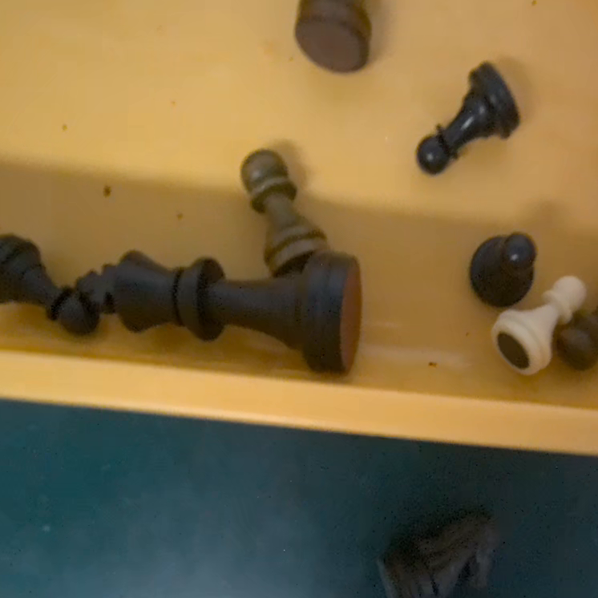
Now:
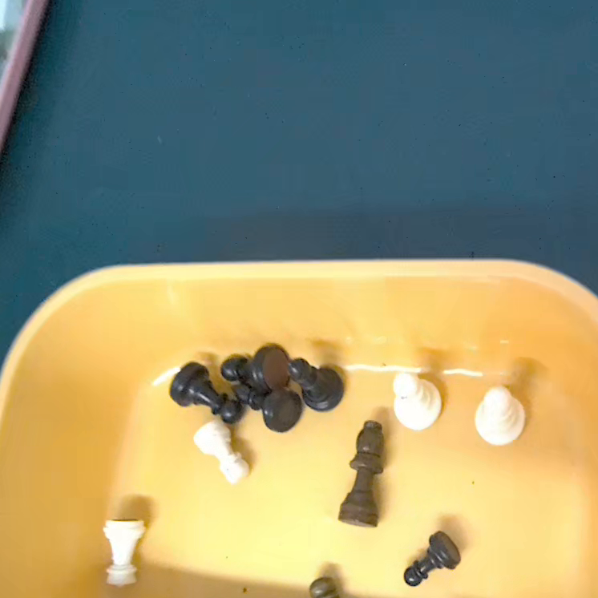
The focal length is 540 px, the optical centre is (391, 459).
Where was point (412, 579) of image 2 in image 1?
[431, 159]
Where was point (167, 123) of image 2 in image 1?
out of view
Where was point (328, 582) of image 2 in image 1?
[274, 159]
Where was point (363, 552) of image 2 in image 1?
[338, 118]
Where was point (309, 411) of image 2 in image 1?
out of view
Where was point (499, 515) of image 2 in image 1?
[576, 59]
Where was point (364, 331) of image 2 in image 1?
out of view
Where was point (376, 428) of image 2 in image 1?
out of view
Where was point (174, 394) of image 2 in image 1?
out of view
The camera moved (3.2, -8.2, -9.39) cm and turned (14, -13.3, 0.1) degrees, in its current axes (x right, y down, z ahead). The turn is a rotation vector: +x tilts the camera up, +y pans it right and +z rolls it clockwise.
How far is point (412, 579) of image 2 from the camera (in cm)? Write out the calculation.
Match in image 1: (431, 159)
Lens distortion: small, but non-square pixels can throw off triangulation
Estimated depth ≈ 22.8 cm
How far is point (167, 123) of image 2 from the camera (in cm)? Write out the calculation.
Match in image 1: out of view, so can't triangulate
Estimated depth ≈ 31.7 cm
